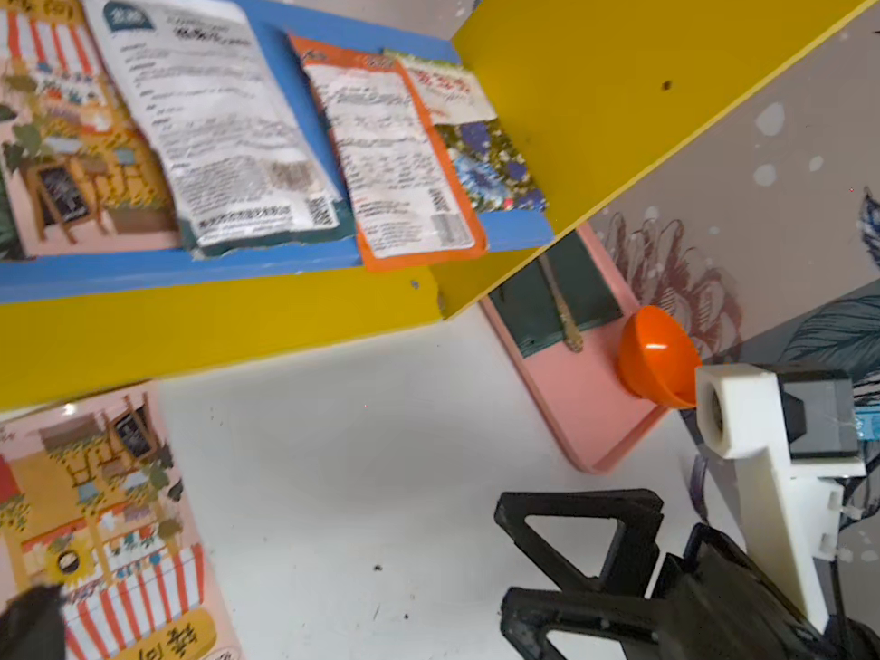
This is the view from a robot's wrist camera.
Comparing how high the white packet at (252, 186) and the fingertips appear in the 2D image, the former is higher.
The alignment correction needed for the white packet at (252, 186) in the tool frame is 5.8 cm to the left and 2.2 cm down.
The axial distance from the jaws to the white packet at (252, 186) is 23.7 cm.
